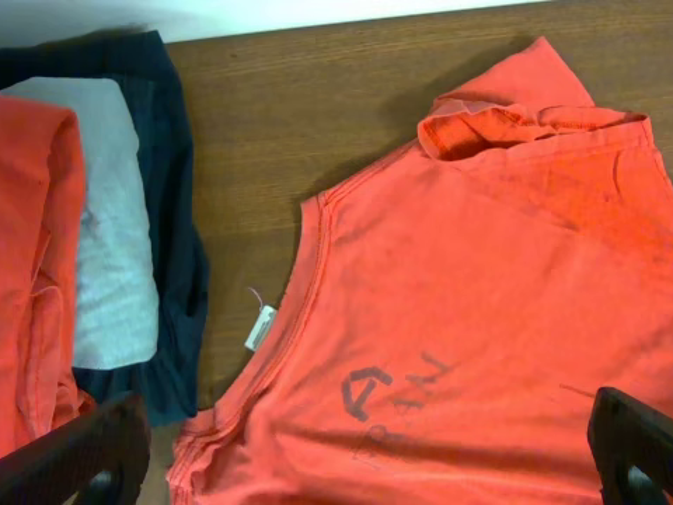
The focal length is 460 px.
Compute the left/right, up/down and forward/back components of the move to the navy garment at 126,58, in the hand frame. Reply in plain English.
Move 165 mm left, 57 mm up and 258 mm forward.

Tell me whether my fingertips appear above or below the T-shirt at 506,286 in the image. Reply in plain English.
The fingertips appear below the T-shirt at 506,286 in the image.

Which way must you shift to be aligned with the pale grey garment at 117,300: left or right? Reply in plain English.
My answer: left.

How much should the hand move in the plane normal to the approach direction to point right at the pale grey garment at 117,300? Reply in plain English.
The in-plane displacement from the gripper axis to the pale grey garment at 117,300 amounts to 145 mm left and 65 mm down.

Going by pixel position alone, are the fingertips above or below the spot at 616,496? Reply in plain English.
The fingertips appear above the spot at 616,496 in the camera image.

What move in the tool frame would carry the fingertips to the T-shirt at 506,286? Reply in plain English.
In the end effector's own frame, reaching the T-shirt at 506,286 takes a move of 99 mm right, 99 mm down and 223 mm forward.

